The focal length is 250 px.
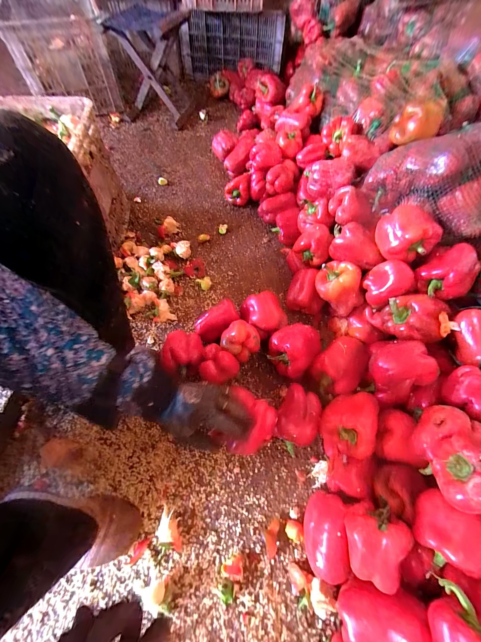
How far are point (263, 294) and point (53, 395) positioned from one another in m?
0.43

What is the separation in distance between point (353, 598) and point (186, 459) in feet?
1.07

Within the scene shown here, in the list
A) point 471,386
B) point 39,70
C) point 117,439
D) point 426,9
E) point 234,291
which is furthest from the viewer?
point 39,70

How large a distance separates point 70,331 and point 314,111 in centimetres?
97.1

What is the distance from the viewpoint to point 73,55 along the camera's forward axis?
1.10m

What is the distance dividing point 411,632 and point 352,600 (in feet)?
0.23

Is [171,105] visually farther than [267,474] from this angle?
Yes

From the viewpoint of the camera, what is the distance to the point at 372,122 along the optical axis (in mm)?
715

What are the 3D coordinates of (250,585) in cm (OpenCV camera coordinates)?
(1.6, 44.1, 41.9)

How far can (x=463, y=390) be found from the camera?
0.41 meters

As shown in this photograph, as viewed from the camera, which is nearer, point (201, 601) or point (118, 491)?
point (201, 601)

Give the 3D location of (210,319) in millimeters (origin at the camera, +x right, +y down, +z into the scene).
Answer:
(-69, -4, 585)

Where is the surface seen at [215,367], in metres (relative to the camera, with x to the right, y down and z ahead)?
(-0.049, 0.090, 0.491)

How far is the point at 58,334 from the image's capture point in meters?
0.34

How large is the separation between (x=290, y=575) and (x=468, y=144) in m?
0.82

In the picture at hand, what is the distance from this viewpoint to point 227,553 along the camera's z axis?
17.16 inches

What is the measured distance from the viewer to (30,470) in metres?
0.48

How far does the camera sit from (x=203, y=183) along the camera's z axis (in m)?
0.95

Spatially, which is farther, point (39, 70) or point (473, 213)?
point (39, 70)

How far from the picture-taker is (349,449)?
51.0cm

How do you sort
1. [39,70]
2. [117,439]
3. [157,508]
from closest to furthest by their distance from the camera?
[157,508], [117,439], [39,70]

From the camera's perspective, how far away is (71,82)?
110.4 centimetres

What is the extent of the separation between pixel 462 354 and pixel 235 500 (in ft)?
1.64
